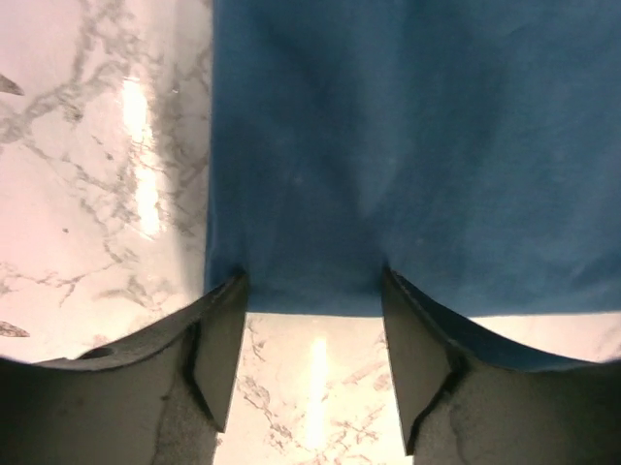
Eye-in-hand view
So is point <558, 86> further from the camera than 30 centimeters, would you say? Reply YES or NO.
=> NO.
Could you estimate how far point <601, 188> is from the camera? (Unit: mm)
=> 154 millimeters.
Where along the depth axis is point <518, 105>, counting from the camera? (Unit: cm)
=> 13.2 centimeters.
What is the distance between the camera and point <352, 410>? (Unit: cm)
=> 20.0 centimeters.
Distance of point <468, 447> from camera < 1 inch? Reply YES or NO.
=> NO.
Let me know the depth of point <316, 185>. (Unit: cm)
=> 13.5 centimeters.
